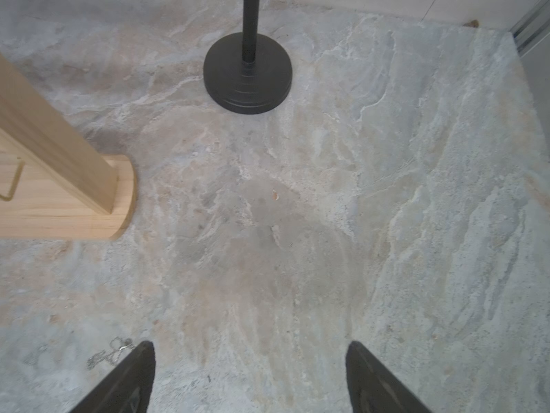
- How far does the spot at column 318, row 389 lie from the point of view of this shot in inches? Round it. Number only.
= 8
- What's the camera's distance to the spot at column 479, row 58 in inches? Round it. Number only.
= 16
- Report the depth value at the spot at column 335, row 360. Use inches. Round it. Number only.
= 9
- Please tell me the depth of the spot at column 23, row 370 as seen from the camera. Use inches. Round it. Number only.
= 7
- From the camera, how far is the spot at column 522, row 183 in inches? Round it. Number only.
= 13
- What depth would a depth sensor at the camera report for the spot at column 394, row 387 in inches? Round it. Number only.
= 3
- how about the spot at column 56, row 220, is it farther than 5.4 in from the camera
Answer yes or no.
= yes
